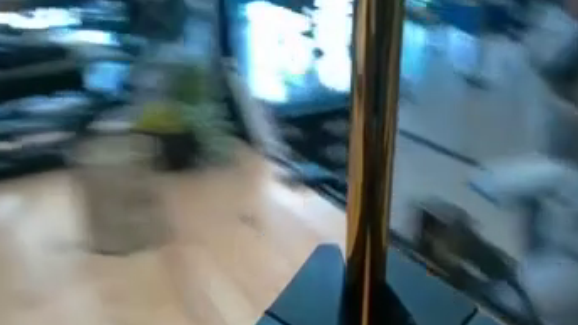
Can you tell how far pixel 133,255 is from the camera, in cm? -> 49.9 cm
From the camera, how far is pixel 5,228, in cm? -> 56.5 cm
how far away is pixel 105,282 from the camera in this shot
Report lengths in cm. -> 45.9 cm
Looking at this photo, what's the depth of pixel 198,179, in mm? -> 665 mm
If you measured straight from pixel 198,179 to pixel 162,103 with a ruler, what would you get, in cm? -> 13.6 cm
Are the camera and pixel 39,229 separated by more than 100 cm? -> no
